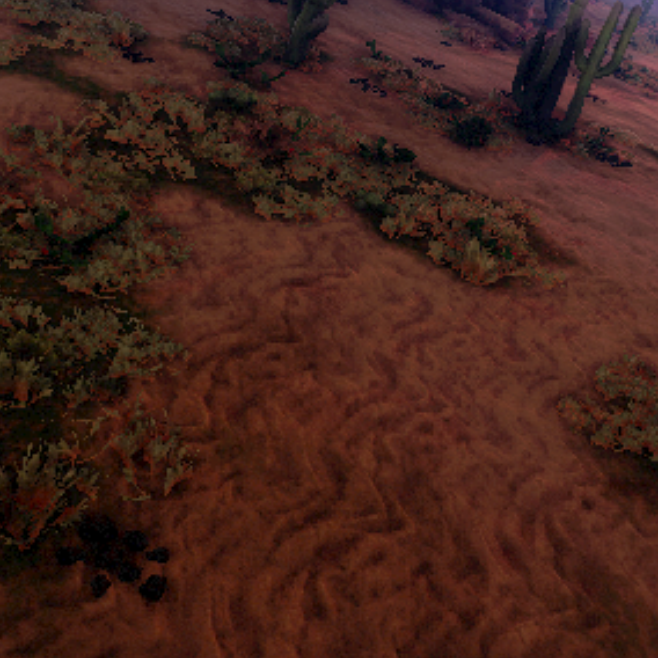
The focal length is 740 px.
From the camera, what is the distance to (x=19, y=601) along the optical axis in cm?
439

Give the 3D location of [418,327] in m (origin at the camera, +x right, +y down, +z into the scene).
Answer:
(0.91, -0.06, 7.49)

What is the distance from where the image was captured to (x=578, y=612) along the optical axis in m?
5.28

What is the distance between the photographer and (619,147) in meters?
15.9

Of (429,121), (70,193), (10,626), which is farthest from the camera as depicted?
(429,121)

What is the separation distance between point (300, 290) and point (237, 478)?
2454 mm

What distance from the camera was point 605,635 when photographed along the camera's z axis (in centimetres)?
520

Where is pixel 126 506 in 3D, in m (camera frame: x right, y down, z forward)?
(-1.21, 1.01, 5.01)

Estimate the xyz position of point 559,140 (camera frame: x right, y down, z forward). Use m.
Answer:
(4.80, -3.92, 14.59)

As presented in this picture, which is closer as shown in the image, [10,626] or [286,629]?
[10,626]

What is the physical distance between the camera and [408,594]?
5.05 metres

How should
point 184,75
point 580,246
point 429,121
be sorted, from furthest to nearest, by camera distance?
point 429,121
point 184,75
point 580,246

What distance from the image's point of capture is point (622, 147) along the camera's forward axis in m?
15.9

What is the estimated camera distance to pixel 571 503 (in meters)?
6.09

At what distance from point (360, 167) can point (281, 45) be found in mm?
5117

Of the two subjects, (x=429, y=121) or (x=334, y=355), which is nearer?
(x=334, y=355)

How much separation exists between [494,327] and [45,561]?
4830 millimetres

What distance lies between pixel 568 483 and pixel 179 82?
788 centimetres

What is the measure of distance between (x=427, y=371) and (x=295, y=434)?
163 cm

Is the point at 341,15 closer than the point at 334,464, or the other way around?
the point at 334,464

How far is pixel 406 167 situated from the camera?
35.3 feet

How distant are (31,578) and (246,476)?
4.73ft

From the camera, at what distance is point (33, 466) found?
467 centimetres
